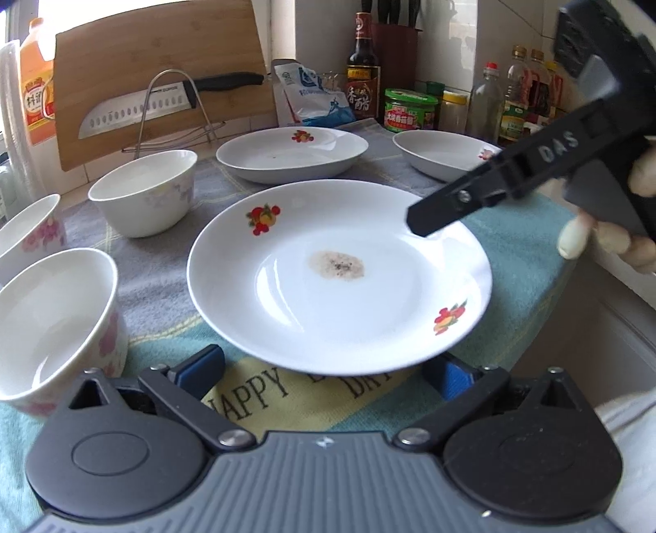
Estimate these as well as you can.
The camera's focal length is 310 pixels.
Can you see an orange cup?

Nope.

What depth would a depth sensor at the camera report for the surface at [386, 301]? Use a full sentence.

The estimated depth of the surface at [386, 301] from the camera is 182mm.

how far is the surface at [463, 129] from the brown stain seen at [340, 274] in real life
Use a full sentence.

The 3D distance between the brown stain seen at [340, 274] and the surface at [463, 129] comes to 497mm.

